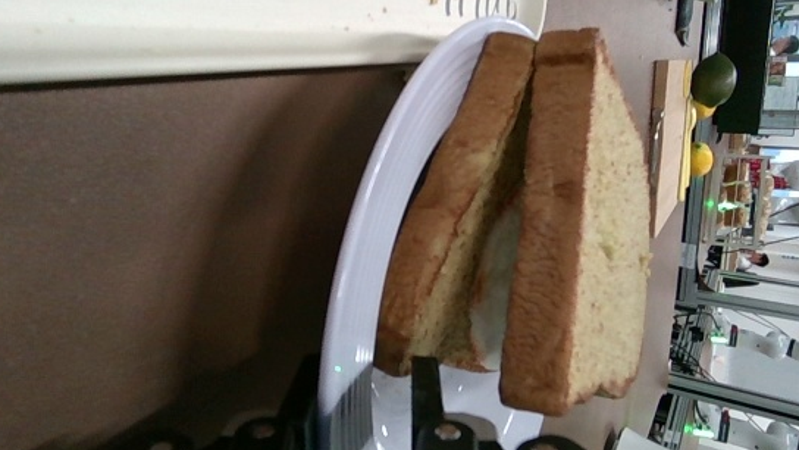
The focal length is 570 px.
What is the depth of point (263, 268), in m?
0.16
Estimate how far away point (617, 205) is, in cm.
19.7
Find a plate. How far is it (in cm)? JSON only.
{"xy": [364, 443], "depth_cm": 15.2}
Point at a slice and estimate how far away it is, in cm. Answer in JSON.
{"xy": [573, 337], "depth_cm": 15.4}
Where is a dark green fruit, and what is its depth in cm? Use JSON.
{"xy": [714, 77], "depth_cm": 89.2}
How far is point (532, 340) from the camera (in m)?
0.15
